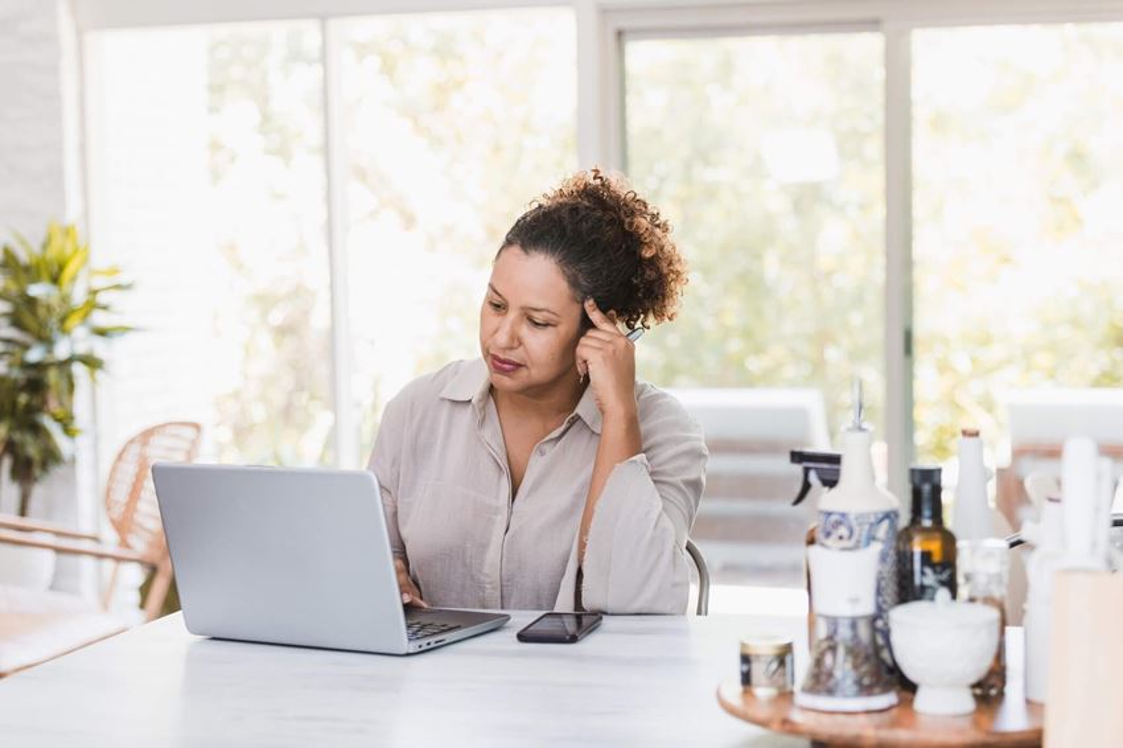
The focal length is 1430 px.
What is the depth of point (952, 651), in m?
1.396
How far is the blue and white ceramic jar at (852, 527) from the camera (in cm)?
147.1
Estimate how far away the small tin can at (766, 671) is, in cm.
149.0
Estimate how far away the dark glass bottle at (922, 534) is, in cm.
147.3
